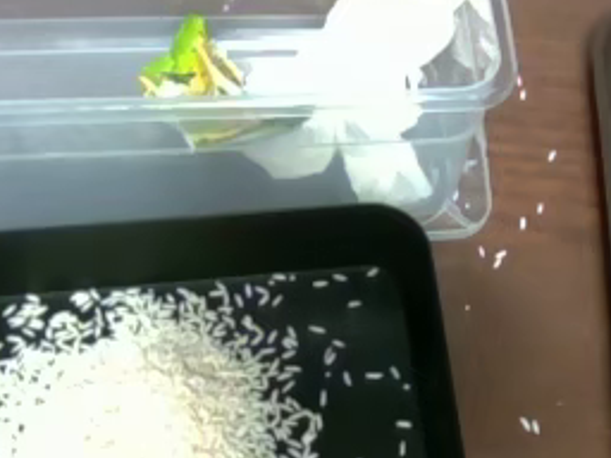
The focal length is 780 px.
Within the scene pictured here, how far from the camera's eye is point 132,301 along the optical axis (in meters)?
0.364

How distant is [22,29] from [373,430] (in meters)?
0.279

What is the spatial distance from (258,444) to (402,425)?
6.1cm

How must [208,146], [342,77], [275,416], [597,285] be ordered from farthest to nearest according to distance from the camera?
1. [342,77]
2. [597,285]
3. [275,416]
4. [208,146]

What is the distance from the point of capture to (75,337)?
356 mm

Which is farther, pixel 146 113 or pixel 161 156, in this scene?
pixel 161 156

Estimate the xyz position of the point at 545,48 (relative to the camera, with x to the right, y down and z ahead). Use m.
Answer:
(0.137, -0.103, 0.434)

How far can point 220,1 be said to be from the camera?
423 millimetres

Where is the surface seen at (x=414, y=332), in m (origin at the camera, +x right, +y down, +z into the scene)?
(0.049, 0.047, 0.346)

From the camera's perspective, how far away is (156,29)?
1.441 feet

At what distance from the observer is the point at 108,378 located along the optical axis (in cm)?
34.5

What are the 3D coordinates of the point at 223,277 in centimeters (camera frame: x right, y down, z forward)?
(-3.6, 2.3, 36.7)

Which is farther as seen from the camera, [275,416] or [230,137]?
[275,416]

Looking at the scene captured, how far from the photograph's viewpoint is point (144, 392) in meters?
0.340

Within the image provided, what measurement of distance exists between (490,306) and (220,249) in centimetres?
12.6

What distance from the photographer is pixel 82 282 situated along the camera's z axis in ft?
1.195

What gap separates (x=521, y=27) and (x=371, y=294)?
194 millimetres

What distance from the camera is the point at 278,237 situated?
347mm

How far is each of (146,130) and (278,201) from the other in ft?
0.236

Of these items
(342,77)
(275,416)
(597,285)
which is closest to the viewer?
(275,416)

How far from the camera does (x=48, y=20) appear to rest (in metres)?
0.431

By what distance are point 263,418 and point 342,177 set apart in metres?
0.108

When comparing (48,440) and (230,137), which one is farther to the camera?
(48,440)
